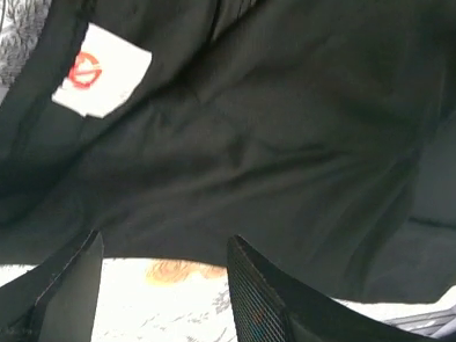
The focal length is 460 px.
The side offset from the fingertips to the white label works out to 1.7 centimetres to the left.
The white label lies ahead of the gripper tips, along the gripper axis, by 4.2 centimetres.
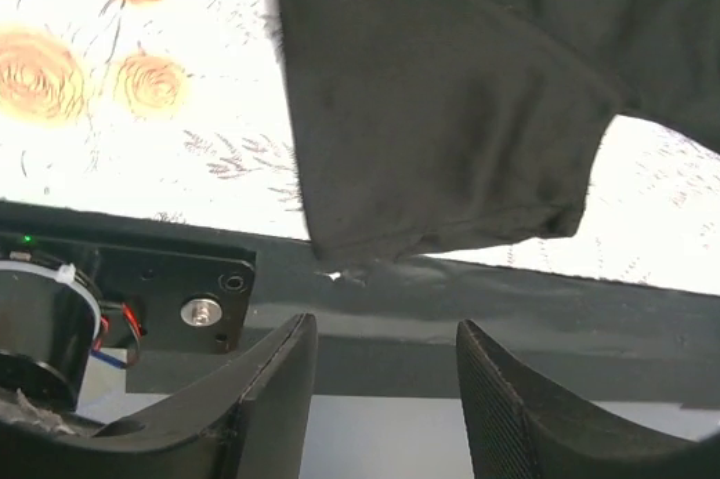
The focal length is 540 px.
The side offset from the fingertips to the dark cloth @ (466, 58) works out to 3.3 centimetres to the right.
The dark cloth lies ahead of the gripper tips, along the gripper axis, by 12.1 centimetres.
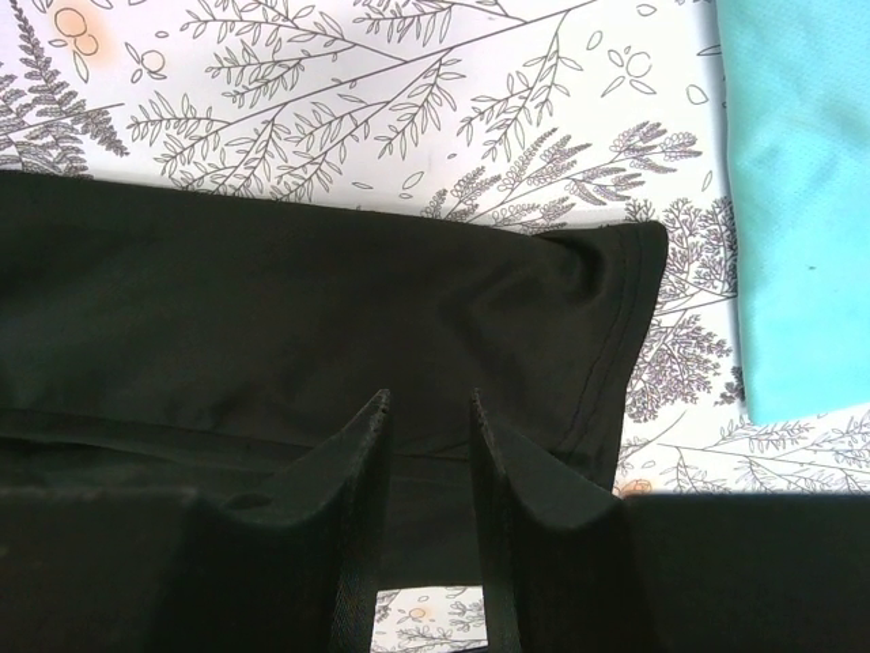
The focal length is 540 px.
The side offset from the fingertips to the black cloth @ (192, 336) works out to 9.6 centimetres to the left.
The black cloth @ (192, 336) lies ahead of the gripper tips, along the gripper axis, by 5.4 centimetres.
